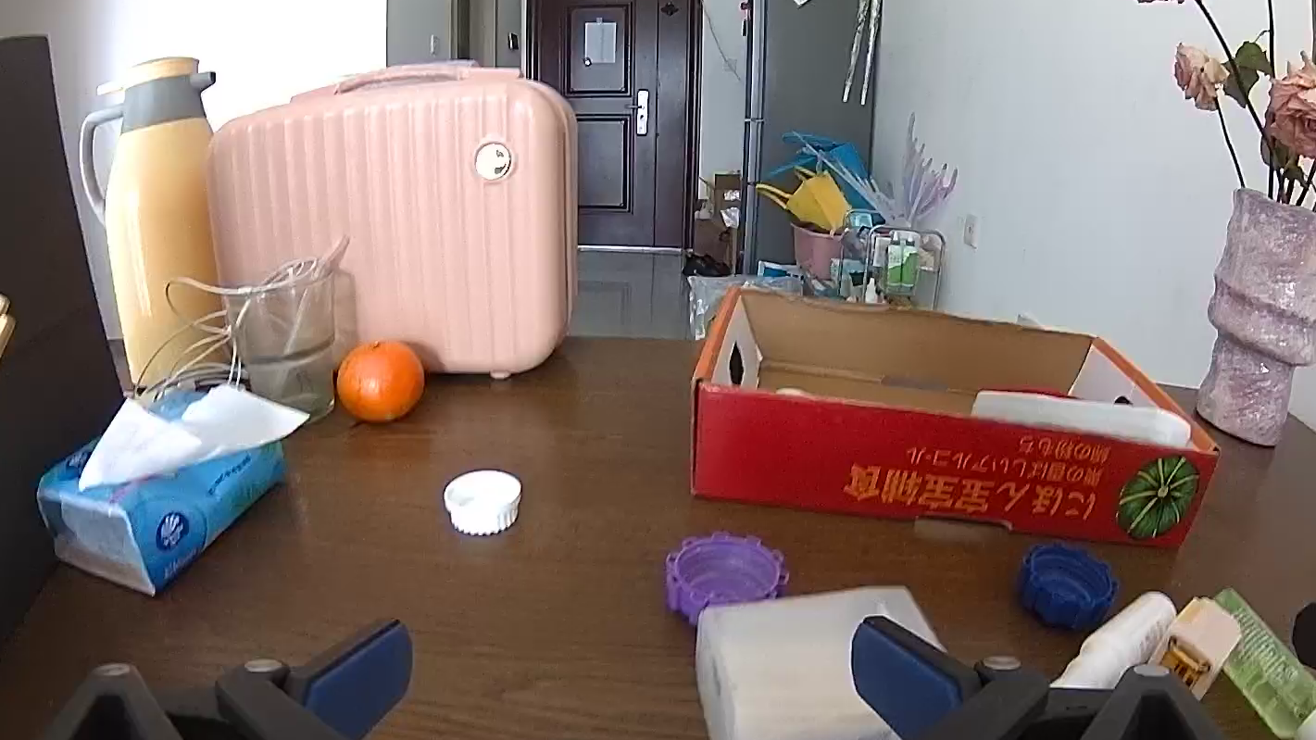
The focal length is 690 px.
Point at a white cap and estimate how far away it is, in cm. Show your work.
Position in the image: (482, 501)
Edge pixels: (444, 503), (520, 503)
Size in the image = 520 - 444 = 76 px
Real size ≈ 4.1 cm
Distance from the camera = focal length * real size / size in the image = 690 * 4.1 / 76 = 37.2 cm
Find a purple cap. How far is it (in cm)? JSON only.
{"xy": [723, 569], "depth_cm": 30.7}
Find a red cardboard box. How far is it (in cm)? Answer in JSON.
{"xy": [934, 476], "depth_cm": 35.2}
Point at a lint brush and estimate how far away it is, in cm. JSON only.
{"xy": [1078, 416], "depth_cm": 32.7}
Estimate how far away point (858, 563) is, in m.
0.34
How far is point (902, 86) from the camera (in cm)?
223.9
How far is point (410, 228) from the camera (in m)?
0.48
